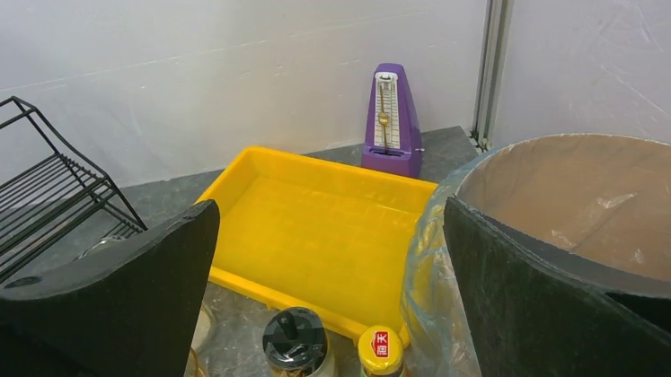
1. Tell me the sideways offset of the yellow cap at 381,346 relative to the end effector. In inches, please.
1.4 in right
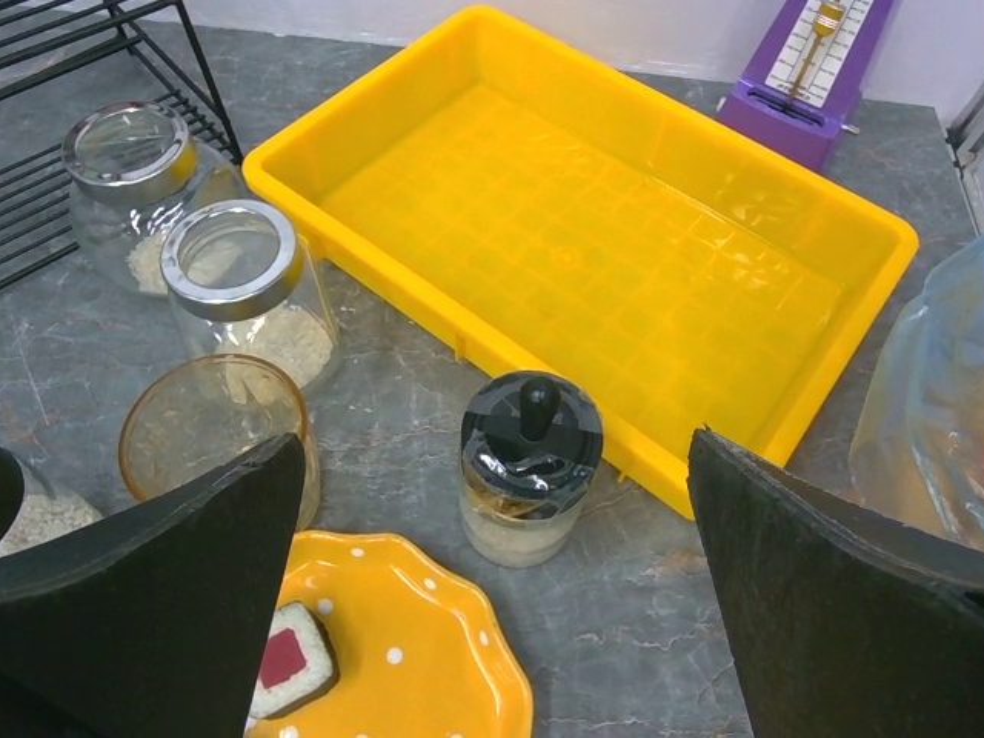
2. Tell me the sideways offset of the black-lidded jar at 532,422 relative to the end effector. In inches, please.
0.6 in right
